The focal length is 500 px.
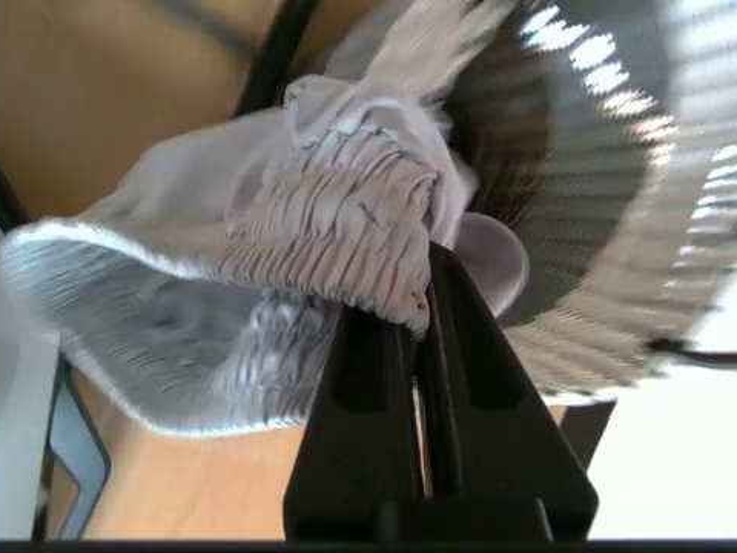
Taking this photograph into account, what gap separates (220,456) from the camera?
2.178ft

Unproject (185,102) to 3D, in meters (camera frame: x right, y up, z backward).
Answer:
(-0.205, 0.195, -0.557)

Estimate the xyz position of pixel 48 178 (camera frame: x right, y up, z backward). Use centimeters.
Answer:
(-33.6, 10.2, -52.1)

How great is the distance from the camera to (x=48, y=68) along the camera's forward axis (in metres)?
0.500

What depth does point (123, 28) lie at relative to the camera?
51.8 cm

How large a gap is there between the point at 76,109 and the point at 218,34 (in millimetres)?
172

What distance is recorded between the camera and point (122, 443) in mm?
595

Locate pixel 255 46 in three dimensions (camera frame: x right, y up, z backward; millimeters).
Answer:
(-129, 264, -572)

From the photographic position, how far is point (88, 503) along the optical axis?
0.562 m

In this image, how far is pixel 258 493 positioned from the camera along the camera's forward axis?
697mm

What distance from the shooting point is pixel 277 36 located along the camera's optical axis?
56.8 cm

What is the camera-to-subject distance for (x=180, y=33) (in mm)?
539

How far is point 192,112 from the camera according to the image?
1.845 feet
